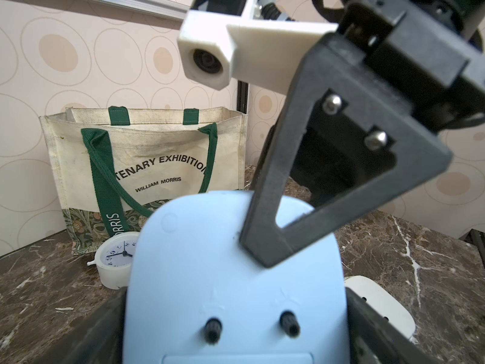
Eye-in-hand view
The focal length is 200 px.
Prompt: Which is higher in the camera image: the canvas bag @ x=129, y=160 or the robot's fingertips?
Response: the canvas bag @ x=129, y=160

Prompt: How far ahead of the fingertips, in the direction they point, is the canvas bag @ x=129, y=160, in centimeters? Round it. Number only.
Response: 23

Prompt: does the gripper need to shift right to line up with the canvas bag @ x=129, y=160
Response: no

